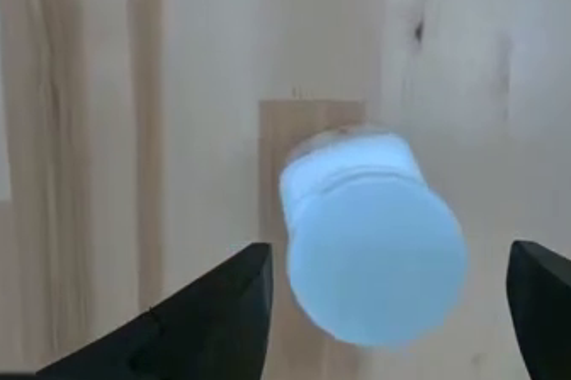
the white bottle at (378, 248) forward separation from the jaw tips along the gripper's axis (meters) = 0.010
